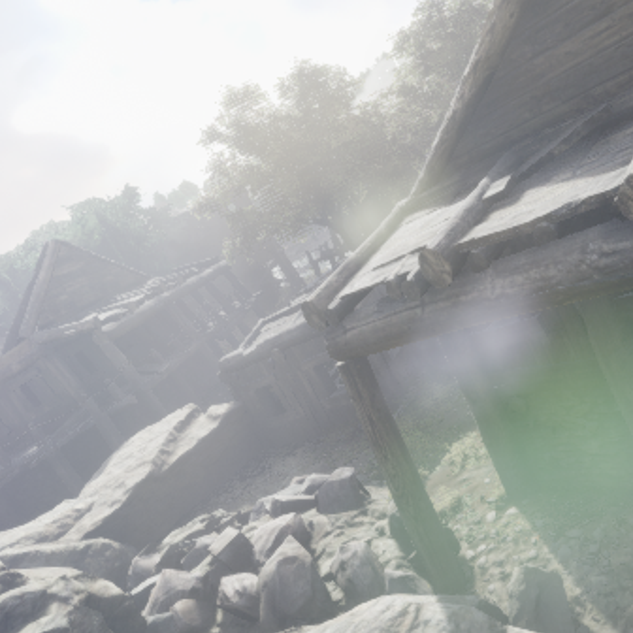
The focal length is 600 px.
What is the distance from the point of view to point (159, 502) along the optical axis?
623 inches

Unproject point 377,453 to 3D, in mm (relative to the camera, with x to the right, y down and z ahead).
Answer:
(848, 1759, 8000)

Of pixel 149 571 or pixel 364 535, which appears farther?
pixel 149 571

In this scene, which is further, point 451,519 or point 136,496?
point 136,496

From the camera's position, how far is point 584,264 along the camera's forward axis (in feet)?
15.2

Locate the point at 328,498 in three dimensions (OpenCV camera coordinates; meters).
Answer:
(0.30, 3.13, 10.91)

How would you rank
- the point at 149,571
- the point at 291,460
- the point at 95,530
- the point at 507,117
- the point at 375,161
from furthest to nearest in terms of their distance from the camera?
the point at 375,161, the point at 291,460, the point at 95,530, the point at 149,571, the point at 507,117

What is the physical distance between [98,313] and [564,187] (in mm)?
21419

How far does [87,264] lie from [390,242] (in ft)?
71.7

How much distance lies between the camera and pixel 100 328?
22.2 meters

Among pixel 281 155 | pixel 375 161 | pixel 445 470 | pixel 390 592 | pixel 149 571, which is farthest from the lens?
pixel 375 161

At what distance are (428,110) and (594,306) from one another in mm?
19105

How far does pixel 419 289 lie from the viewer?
20.1ft

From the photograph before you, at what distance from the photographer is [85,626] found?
8893 millimetres

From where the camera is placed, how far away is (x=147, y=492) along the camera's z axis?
15468mm

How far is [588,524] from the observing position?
7968mm

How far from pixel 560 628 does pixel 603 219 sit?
4.62m

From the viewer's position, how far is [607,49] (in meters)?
5.74

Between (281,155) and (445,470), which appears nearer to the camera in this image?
(445,470)

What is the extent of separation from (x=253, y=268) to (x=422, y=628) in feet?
135

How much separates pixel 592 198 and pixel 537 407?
478 centimetres

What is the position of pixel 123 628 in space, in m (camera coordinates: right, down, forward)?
(-2.59, 4.34, 9.49)

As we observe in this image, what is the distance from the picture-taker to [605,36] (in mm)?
5678
